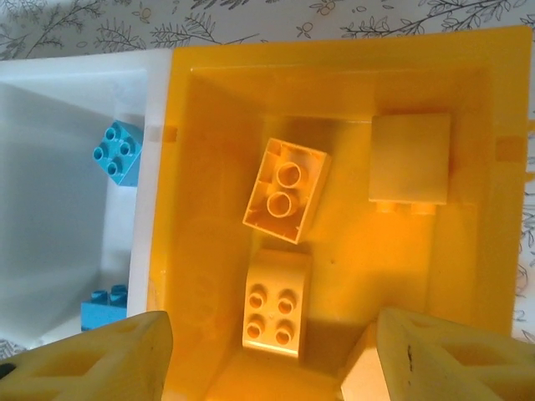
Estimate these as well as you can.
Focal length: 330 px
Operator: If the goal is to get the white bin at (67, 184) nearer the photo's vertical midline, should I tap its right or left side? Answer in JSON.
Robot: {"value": "left"}
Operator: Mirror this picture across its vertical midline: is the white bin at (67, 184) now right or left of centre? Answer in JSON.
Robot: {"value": "right"}
